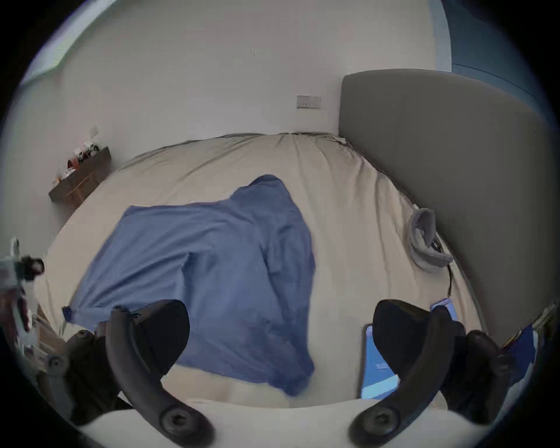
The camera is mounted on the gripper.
Is the point at (281, 318) nearer than 100mm to the camera or not? No.
Is the point at (290, 301) nearer than 400mm to the camera or not? Yes.
Is the point at (154, 215) nearer than 1000mm to the camera or not? Yes.
Is the point at (404, 225) nearer than 230mm to the camera or not? No.
Is the point at (138, 193) nearer than 1000mm to the camera or not? Yes.
